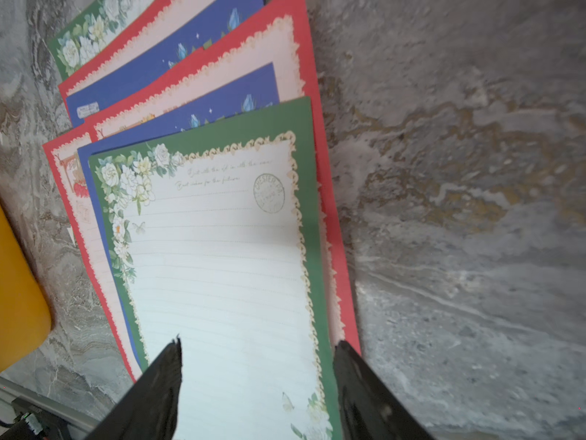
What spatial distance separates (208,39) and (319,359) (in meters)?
0.172

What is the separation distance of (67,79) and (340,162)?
208mm

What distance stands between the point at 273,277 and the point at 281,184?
0.050 m

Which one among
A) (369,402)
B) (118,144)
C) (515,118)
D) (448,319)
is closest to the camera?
(369,402)

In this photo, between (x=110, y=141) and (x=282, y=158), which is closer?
(x=282, y=158)

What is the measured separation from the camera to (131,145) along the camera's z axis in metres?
0.156

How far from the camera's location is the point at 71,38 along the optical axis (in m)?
0.151

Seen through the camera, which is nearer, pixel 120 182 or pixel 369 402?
pixel 369 402

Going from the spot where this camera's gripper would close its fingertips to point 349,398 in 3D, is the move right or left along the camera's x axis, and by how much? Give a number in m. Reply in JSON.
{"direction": "right", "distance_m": 0.031}

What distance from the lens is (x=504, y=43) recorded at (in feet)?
0.299

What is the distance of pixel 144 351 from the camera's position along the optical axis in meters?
0.207

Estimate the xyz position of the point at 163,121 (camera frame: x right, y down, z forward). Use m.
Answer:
(-0.080, -0.057, 0.141)

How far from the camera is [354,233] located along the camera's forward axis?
122 mm

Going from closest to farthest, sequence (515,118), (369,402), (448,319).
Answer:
(369,402), (515,118), (448,319)

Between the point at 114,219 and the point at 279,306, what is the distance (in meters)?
0.146

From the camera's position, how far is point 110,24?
0.138m

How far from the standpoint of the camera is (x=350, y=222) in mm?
121

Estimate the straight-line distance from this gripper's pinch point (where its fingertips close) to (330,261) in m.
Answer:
0.054

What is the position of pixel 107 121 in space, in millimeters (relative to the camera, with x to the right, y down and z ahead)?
(-132, -65, 157)

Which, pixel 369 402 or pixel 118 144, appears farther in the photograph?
pixel 118 144

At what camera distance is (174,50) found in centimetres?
12.7

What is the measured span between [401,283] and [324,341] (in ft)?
0.171

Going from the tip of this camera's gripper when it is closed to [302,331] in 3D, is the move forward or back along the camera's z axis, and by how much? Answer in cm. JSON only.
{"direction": "forward", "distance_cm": 4.9}

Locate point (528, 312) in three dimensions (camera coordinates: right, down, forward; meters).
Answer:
(0.088, 0.033, 0.108)

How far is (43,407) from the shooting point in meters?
0.341

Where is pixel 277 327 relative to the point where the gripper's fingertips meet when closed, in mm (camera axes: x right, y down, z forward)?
(2, 11, 54)

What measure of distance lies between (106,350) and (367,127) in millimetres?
308
